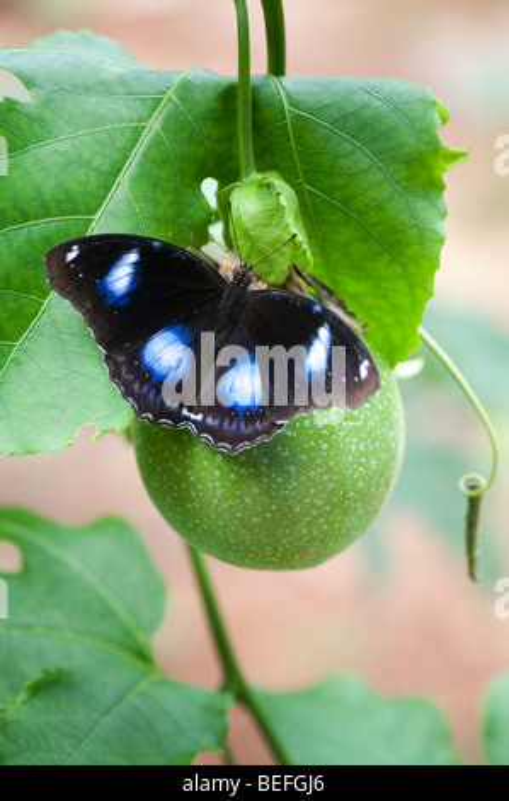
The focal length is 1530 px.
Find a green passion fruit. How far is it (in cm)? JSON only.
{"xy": [280, 484], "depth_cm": 31.8}
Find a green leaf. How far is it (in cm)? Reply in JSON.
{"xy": [363, 190], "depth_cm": 32.5}
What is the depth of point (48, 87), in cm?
32.2
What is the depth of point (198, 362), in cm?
30.4
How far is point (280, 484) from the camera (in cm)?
31.8
